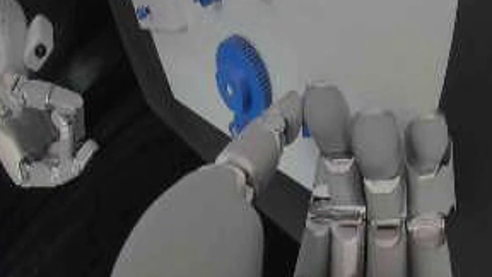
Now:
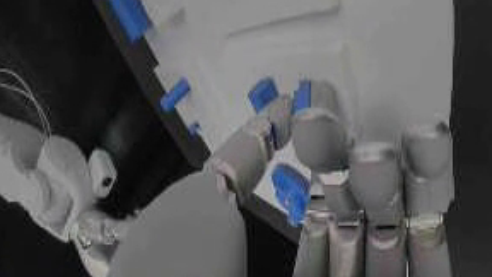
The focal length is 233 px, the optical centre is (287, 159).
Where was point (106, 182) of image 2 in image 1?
[40, 50]
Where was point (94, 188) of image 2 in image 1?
[26, 54]
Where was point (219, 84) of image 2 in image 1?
out of view
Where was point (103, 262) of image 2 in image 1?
[14, 141]
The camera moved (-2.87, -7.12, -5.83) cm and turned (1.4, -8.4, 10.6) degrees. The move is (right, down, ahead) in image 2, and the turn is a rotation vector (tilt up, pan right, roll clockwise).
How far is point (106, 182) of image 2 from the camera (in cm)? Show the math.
Match in image 1: (40, 50)
Lens distortion: too large to triangulate
Depth by eye ≈ 28.9 cm
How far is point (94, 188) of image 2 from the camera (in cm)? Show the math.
Match in image 1: (26, 54)
Lens distortion: too large to triangulate
Depth by eye ≈ 26.9 cm
